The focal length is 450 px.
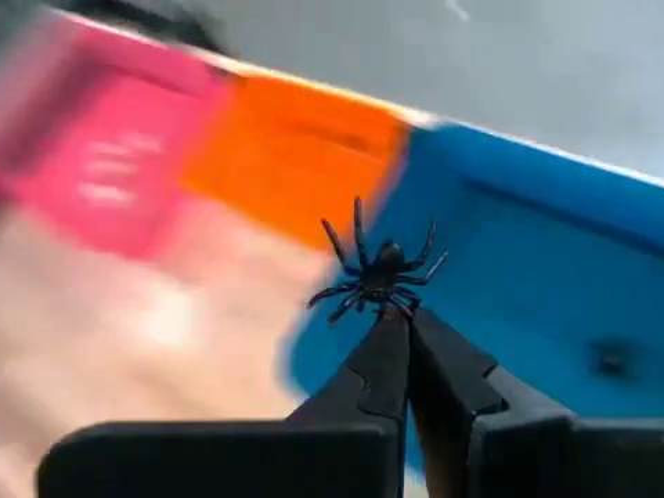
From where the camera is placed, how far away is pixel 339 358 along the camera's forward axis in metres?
0.278

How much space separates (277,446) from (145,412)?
0.369m

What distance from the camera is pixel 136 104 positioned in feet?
1.708

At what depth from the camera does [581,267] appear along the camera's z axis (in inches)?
10.90

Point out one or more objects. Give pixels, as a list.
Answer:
- black spider (376, 271)

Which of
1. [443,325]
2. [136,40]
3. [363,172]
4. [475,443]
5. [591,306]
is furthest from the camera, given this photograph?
[136,40]

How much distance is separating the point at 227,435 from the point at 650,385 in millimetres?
285

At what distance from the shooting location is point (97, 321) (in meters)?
0.414

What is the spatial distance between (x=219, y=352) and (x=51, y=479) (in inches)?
12.96

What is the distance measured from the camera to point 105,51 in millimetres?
533

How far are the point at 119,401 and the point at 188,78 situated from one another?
30.4 centimetres

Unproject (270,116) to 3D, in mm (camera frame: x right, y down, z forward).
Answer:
(-53, -117, 401)

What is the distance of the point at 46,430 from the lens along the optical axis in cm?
38.7

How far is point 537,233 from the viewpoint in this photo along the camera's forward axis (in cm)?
29.6

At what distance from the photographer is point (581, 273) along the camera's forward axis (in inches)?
10.86

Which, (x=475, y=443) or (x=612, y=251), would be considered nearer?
(x=475, y=443)

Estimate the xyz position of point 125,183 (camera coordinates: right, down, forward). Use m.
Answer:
(-0.209, -0.067, 0.472)

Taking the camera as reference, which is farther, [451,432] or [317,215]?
[317,215]
